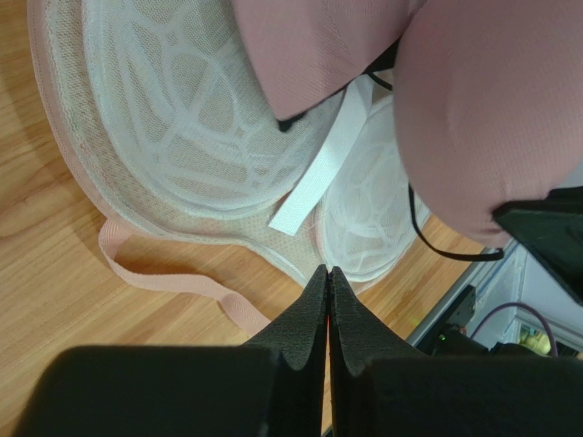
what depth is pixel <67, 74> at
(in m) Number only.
0.168
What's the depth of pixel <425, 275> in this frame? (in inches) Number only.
17.9
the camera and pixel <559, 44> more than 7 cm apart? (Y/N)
Y.
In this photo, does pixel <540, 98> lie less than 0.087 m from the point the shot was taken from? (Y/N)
N.
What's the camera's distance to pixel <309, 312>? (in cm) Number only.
9.6
